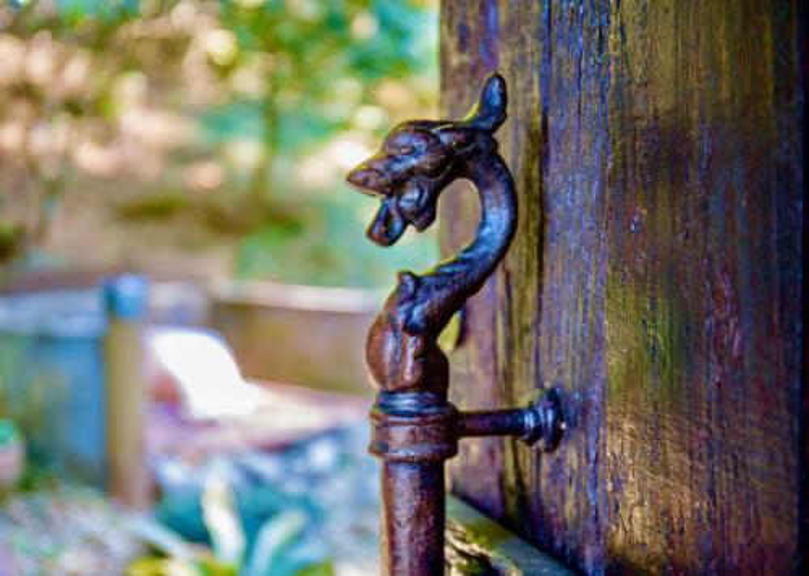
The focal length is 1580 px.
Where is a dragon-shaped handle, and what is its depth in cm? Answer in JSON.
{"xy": [416, 207], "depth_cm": 50.9}
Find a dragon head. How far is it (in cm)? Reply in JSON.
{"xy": [426, 164], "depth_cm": 50.3}
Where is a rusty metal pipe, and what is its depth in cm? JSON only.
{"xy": [494, 423], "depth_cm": 52.6}
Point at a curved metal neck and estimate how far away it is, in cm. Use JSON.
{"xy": [482, 243], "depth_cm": 52.1}
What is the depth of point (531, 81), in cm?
55.2
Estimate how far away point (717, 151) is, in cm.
42.7
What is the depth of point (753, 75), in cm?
40.8
